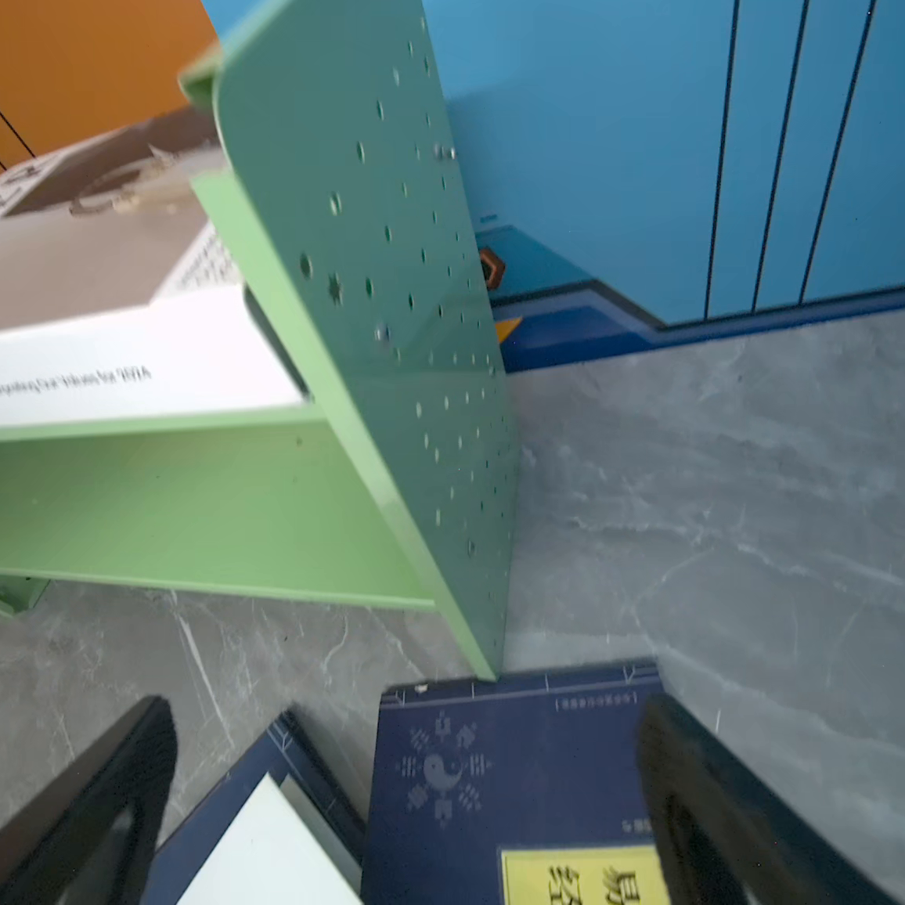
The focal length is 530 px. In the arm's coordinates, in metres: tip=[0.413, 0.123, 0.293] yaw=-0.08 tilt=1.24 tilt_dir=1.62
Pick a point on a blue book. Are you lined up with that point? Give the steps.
Blue book: at (282, 756)
Spot straight below the gripper: (562, 868)
Offset right in the picture ≈ -0.173 m
Offset up in the picture ≈ 0.060 m
Picture right, in the arm's axes = (cos(yaw), sin(yaw)) = (cos(-0.08), sin(-0.08)) = (0.997, -0.080)
Picture up, in the arm's axes = (-sin(yaw), cos(yaw)) = (0.080, 0.997)
Move = offset right × picture right + offset up × picture up = -0.173 × (0.997, -0.080) + 0.060 × (0.080, 0.997) = (-0.168, 0.074) m
Goal = tip + move = (0.413, 0.123) + (-0.168, 0.074) = (0.245, 0.197) m
Length of the move = √((-0.168)² + 0.074²) = 0.184 m
Lined up (within 0.02 m)? 0.184 ≥ 0.02, so no
